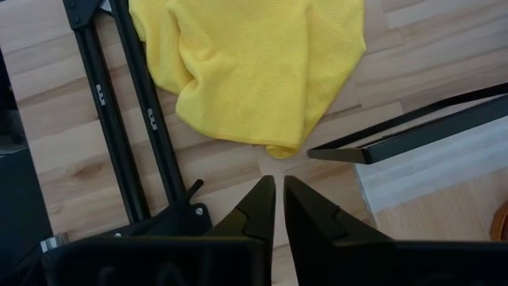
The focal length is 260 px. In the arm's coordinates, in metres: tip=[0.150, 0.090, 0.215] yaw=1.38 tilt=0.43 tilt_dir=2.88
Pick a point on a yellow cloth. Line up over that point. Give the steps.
Yellow cloth: at (256, 58)
Where the gripper would land: (259, 175)
Offset right in the picture ≈ -0.002 m
Offset up in the picture ≈ 0.152 m
Picture right, in the arm's axes = (cos(yaw), sin(yaw)) = (cos(1.38), sin(1.38)) = (0.190, 0.982)
Picture up, in the arm's axes = (-sin(yaw), cos(yaw)) = (-0.982, 0.190)
Move = offset right × picture right + offset up × picture up = -0.002 × (0.190, 0.982) + 0.152 × (-0.982, 0.190) = (-0.150, 0.027) m
Target = tip + move = (0.150, 0.090) + (-0.150, 0.027) = (0.000, 0.117) m
Length of the move = √((-0.150)² + 0.027²) = 0.152 m
Lined up to begin with (within 0.02 m)? 0.152 ≥ 0.02, so no
